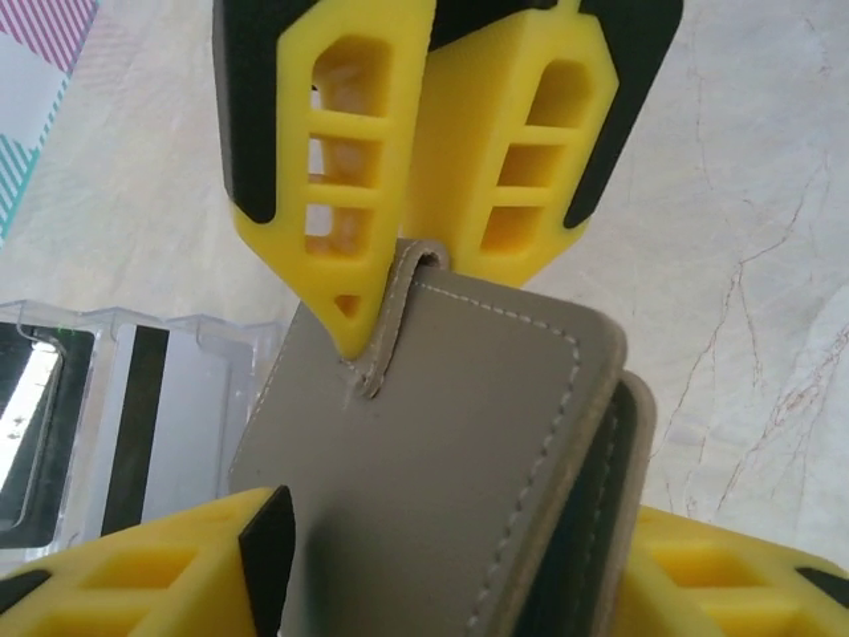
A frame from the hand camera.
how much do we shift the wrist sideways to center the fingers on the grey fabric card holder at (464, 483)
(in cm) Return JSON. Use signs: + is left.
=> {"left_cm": -0.5}
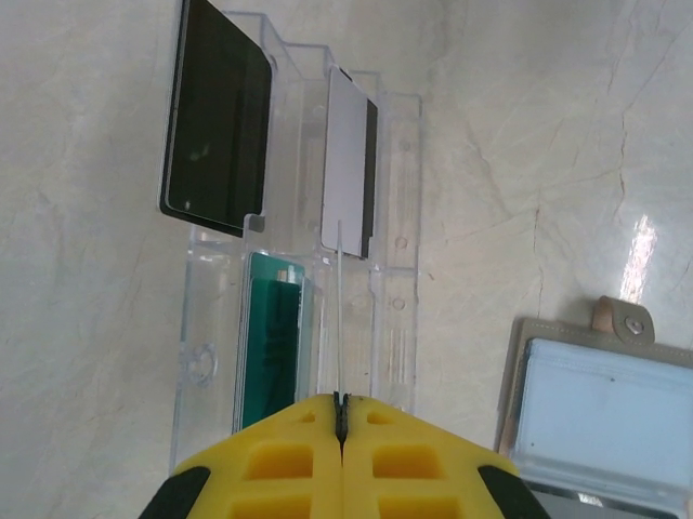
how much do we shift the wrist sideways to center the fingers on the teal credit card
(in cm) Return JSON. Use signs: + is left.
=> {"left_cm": 2.8}
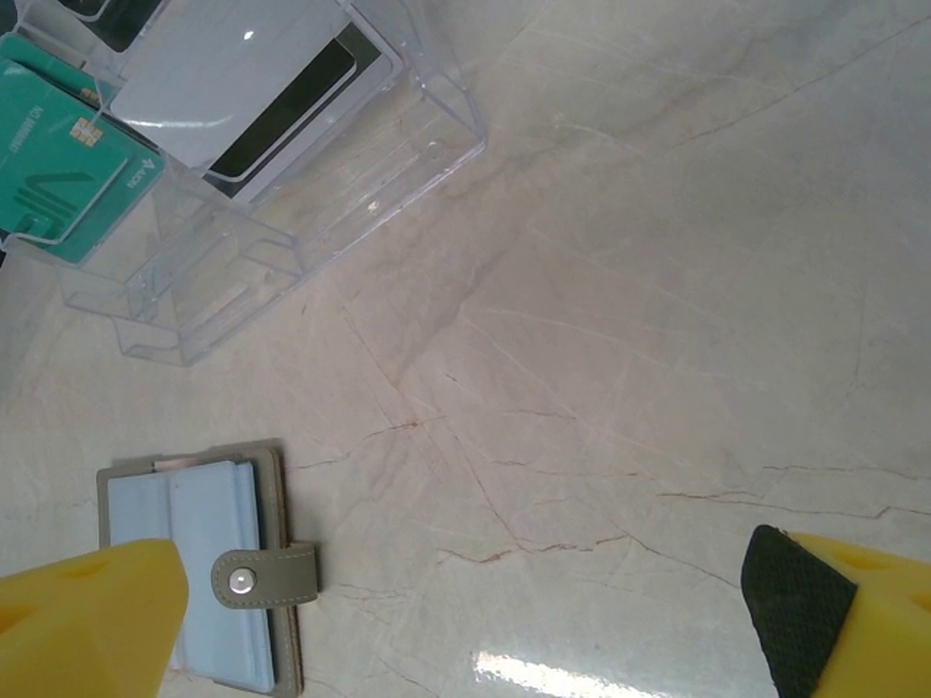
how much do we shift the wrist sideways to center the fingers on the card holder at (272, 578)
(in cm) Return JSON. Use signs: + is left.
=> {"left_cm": 7.2}
